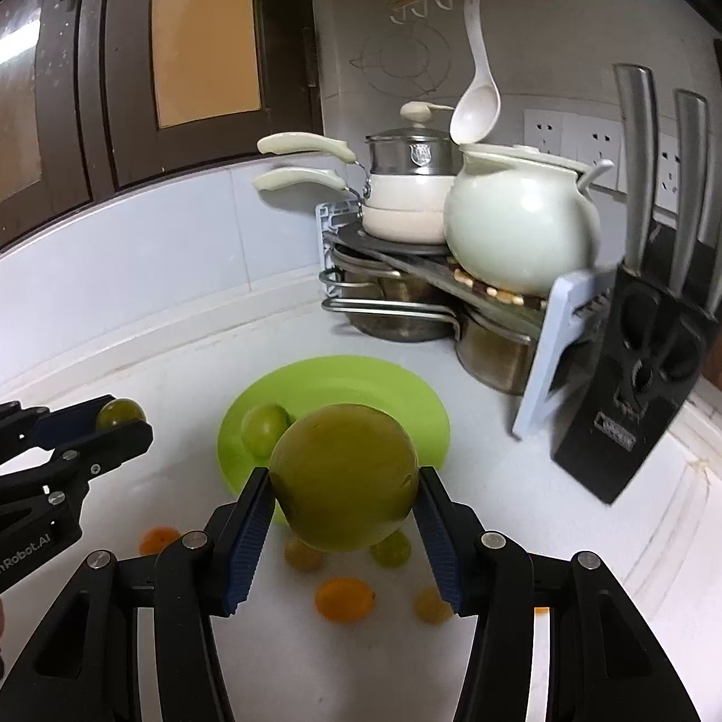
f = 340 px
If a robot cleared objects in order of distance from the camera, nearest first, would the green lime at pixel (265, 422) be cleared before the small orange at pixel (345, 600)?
No
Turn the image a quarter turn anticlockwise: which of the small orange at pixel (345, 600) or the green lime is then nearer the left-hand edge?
The green lime
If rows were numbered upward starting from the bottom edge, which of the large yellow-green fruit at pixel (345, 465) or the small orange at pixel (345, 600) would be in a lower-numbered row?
The small orange
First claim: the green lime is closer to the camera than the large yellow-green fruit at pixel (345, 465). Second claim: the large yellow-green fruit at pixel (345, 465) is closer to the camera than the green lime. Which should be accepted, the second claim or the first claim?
The second claim
